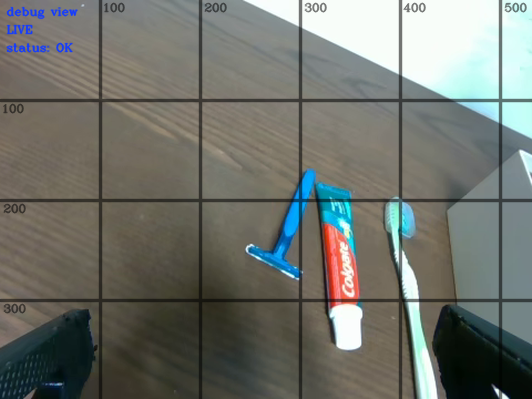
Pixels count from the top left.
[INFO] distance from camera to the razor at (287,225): 29cm.
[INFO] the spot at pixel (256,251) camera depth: 26cm.
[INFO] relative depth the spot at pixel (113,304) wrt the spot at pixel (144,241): -3cm.
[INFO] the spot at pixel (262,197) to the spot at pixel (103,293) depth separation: 9cm.
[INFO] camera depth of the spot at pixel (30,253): 21cm.
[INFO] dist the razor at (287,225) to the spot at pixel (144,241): 11cm.
